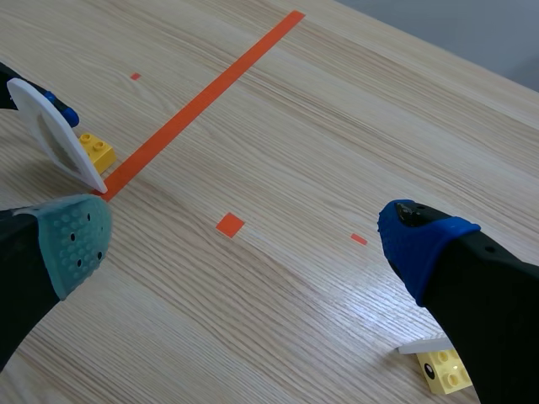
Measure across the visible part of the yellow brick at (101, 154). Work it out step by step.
Real size ≈ 3.6 cm
Edges: (88, 133), (109, 166)
Apparent size = √((109 - 88)² + (166 - 133)²) = 39 px
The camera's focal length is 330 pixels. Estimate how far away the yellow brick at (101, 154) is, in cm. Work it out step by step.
Distance = focal length × real size / apparent size = 330 × 3.6 / 39 = 30.5 cm
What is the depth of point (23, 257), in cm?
7.5
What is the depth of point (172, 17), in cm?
43.4
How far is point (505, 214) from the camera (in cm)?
34.0
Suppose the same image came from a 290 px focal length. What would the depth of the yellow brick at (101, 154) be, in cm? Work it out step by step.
Distance = focal length × real size / apparent size = 290 × 3.6 / 39 = 26.8 cm
